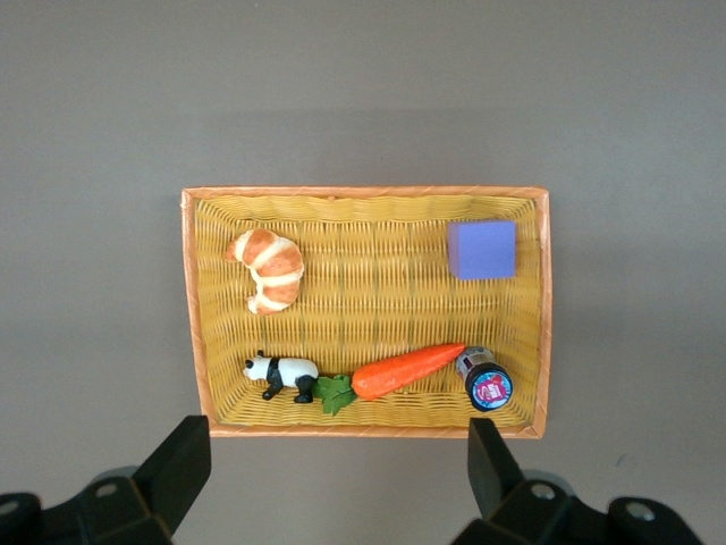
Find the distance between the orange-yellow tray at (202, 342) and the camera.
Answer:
~49.4 cm
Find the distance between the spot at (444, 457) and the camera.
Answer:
~57.3 cm
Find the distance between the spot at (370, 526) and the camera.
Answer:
~58.8 cm
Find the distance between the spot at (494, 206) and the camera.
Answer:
~48.6 cm
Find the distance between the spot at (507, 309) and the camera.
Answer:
~52.8 cm
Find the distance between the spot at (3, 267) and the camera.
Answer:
~54.3 cm
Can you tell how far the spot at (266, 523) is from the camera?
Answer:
~59.0 cm
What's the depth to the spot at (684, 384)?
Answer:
~55.6 cm
